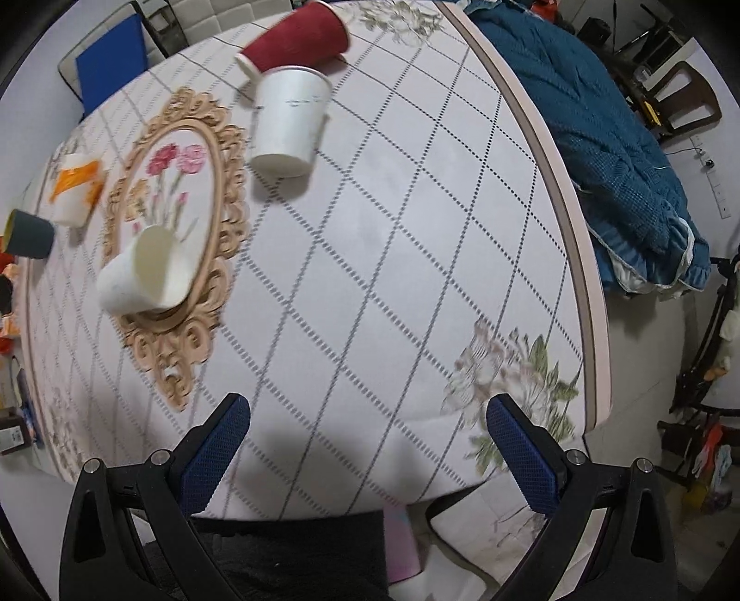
how far away is the point at 306,231 from the camera in this shot
A: 2.8 inches
B: 1.5 inches
C: 5.1 inches
D: 9.4 inches
D

Find the real distance, not the image one, between the point at 389,492 and the point at 433,518.
A: 3.0 inches
B: 9.9 inches
C: 5.5 inches
D: 17.8 inches
D

How far does the camera sit from the point at 568,239?
A: 9.5 inches
B: 19.7 inches
A

depth of the point at 389,492
A: 13.1 inches
B: 6.3 inches
C: 18.9 inches
D: 9.1 inches
D

